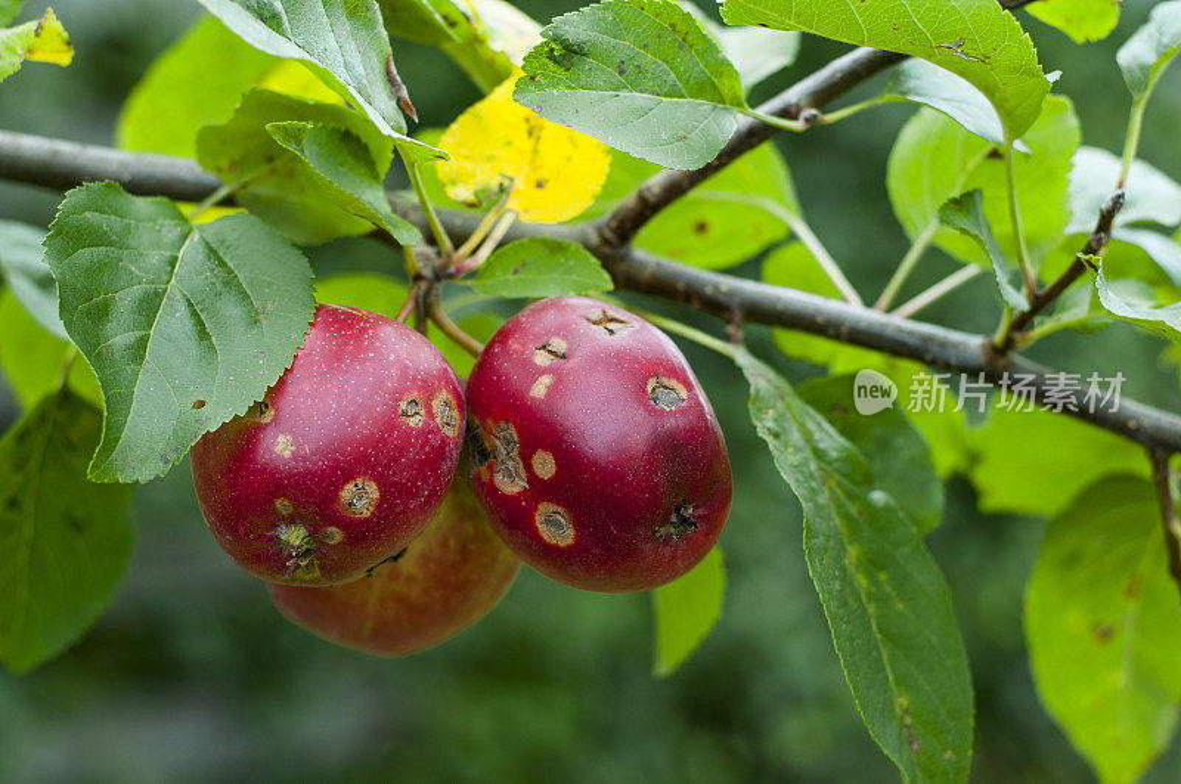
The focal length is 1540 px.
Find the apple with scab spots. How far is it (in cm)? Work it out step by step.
Location: (595, 448)
Opposite edges: (524, 309), (666, 580)
Apparent size = √((666 - 524)² + (580 - 309)²) = 306 px
Actual size ≈ 7.1 cm
Distance = focal length · actual size / apparent size = 1540 · 7.1 / 306 = 35.7 cm
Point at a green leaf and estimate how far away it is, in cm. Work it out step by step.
Location: (173, 319)
Opposite edges: (146, 198), (197, 437)
Apparent size = √((197 - 146)² + (437 - 198)²) = 244 px
Actual size ≈ 5.4 cm
Distance = focal length · actual size / apparent size = 1540 · 5.4 / 244 = 34.1 cm
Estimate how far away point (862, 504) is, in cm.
39.7
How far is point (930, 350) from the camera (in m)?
0.452
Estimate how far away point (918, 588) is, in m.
0.394
